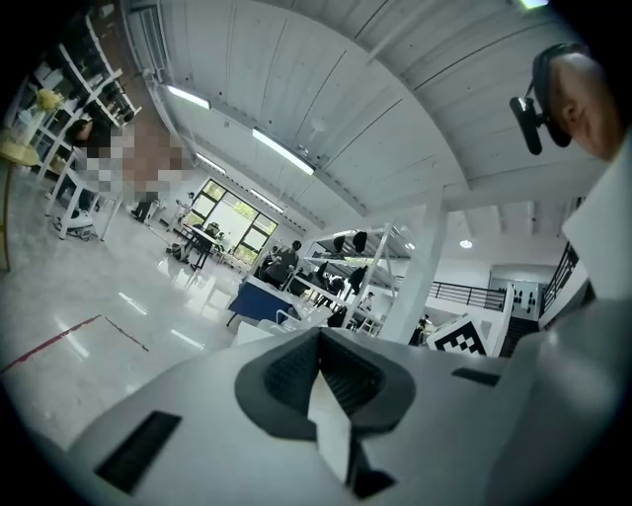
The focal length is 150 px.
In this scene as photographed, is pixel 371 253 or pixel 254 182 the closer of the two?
pixel 371 253

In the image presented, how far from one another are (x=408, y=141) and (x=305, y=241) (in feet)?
13.218

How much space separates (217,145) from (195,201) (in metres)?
2.132

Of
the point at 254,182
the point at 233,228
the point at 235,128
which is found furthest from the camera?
the point at 233,228

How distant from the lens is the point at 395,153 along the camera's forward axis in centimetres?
158.7

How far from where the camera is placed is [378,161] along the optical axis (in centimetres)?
184.0

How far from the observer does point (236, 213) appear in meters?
4.512

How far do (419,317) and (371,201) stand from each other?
7.205 feet

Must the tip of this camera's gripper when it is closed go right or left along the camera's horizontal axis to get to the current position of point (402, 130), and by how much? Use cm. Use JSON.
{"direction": "right", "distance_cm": 96.8}

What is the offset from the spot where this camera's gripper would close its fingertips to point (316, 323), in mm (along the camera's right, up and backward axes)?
(-7, -564, -1124)

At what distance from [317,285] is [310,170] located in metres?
1.906

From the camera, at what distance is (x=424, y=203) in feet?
5.748

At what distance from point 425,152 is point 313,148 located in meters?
1.688

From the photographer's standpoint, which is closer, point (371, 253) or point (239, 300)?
point (239, 300)

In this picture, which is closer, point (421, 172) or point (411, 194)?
point (421, 172)

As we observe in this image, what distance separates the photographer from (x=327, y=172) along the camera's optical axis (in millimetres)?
2583

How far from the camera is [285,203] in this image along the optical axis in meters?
4.244

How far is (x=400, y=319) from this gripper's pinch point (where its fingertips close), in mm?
1493

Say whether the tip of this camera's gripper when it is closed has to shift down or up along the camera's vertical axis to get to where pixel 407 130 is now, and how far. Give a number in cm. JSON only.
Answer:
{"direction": "up", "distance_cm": 142.6}

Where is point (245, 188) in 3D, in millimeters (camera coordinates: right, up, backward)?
(-2382, 2191, -4493)

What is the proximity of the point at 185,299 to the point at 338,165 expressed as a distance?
3.068 meters

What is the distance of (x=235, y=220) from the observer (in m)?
4.500

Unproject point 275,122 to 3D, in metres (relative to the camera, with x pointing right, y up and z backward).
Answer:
(-0.682, 2.171, -1.940)

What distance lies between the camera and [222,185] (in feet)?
14.631

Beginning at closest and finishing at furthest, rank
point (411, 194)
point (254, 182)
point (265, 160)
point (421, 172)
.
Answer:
point (421, 172) → point (411, 194) → point (265, 160) → point (254, 182)

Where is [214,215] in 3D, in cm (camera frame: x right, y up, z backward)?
(-335.7, 124.1, -429.6)

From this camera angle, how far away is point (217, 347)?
3.953ft
